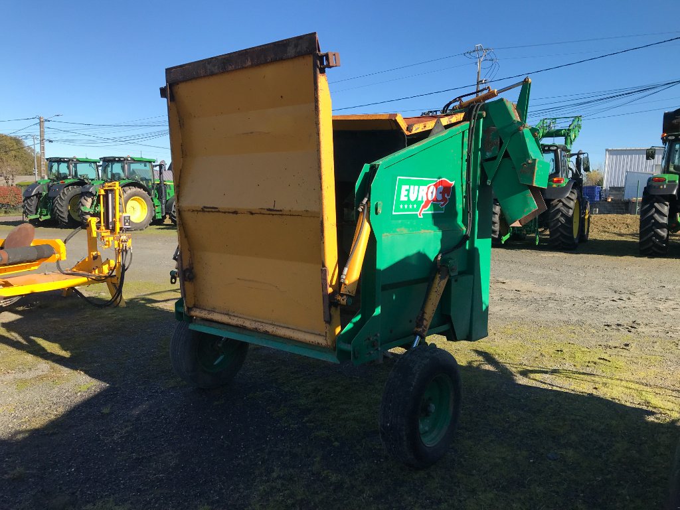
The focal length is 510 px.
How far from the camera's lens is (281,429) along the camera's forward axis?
11.2 ft

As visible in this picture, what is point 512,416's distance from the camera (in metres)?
3.57

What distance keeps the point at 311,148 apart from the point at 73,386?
2.95 m

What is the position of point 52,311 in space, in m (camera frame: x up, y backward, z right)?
(-0.72, -6.53, -3.70)

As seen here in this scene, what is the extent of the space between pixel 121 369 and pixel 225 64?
2.89 metres

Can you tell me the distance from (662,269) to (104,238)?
31.1ft

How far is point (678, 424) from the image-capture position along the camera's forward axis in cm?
344

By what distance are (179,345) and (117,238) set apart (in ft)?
10.3

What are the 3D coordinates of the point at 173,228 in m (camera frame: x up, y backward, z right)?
(0.93, -17.88, -5.87)

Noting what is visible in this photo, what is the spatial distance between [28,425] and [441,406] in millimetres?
2793

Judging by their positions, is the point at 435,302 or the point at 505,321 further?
the point at 505,321

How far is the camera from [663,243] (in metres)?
10.7

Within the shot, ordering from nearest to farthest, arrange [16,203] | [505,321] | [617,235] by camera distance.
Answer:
[505,321], [617,235], [16,203]

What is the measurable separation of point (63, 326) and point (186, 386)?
2568mm

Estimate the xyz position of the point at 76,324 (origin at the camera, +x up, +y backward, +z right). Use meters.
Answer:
(-0.81, -5.91, -3.08)

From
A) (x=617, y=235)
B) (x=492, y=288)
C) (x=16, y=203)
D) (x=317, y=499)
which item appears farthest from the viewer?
(x=16, y=203)

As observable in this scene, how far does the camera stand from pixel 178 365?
380 cm

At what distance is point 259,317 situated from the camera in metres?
3.32

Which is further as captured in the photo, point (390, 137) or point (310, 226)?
point (390, 137)

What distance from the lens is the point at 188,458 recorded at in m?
3.07

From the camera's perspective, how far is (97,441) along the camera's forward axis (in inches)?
129

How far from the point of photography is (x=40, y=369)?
4484mm

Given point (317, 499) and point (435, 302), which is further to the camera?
point (435, 302)
